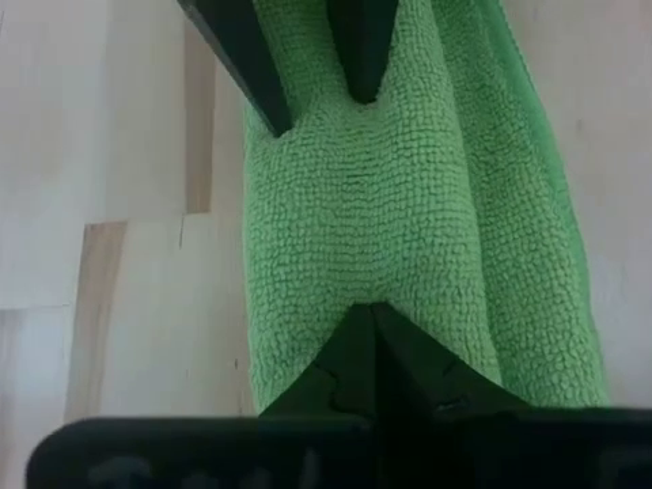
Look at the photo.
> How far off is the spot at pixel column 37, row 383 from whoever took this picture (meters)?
0.113 m
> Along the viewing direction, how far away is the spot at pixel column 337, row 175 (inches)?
4.3 in
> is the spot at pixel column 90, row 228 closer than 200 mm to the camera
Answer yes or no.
yes
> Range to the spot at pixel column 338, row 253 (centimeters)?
10.3 cm
